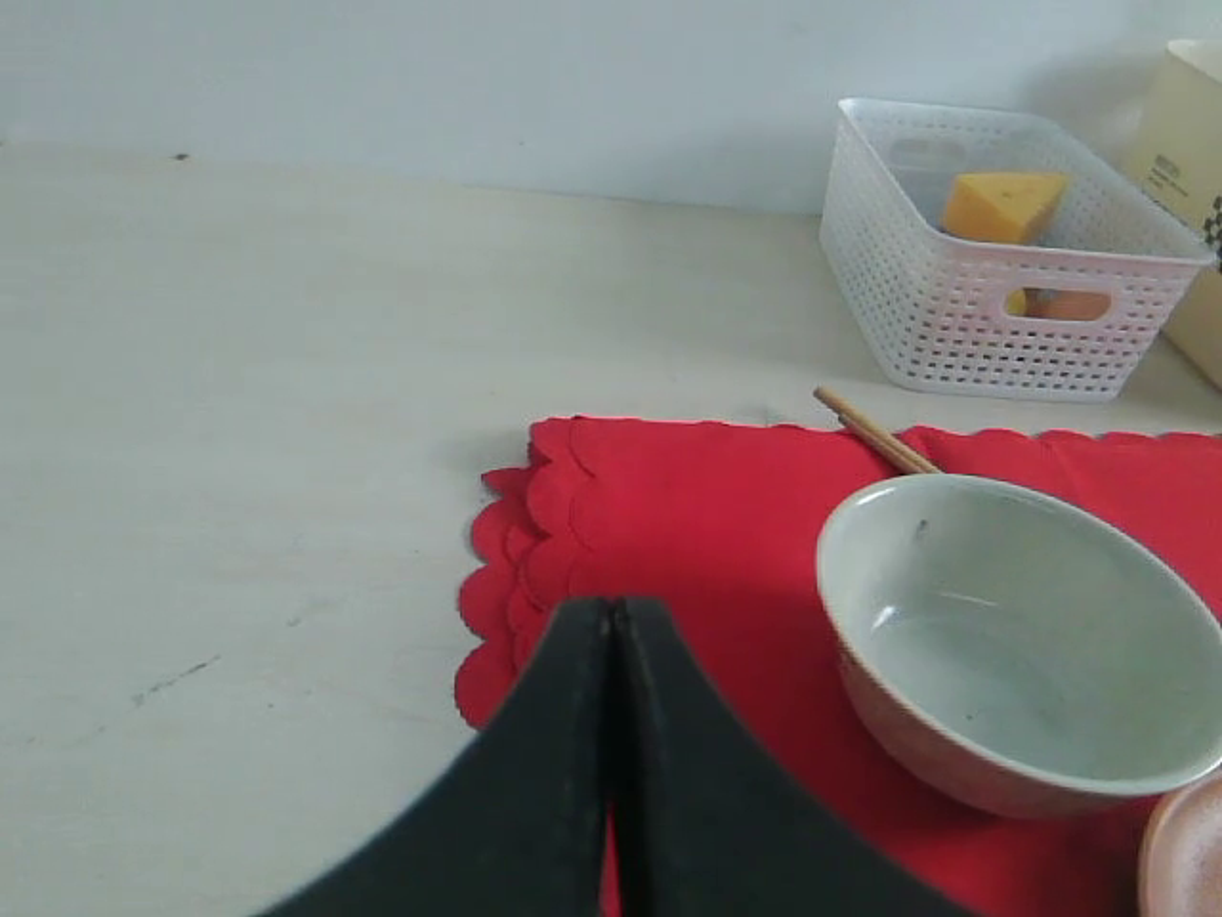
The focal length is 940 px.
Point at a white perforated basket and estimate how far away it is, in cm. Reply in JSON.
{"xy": [927, 291], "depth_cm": 46.5}
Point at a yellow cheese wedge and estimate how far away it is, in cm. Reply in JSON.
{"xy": [1007, 209], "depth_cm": 51.0}
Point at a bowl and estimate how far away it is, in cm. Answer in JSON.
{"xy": [1033, 663], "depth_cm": 34.4}
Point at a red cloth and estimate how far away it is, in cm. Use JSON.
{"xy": [697, 516], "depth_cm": 38.9}
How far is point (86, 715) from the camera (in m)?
0.297
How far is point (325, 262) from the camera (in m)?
0.548
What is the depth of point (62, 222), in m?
0.554
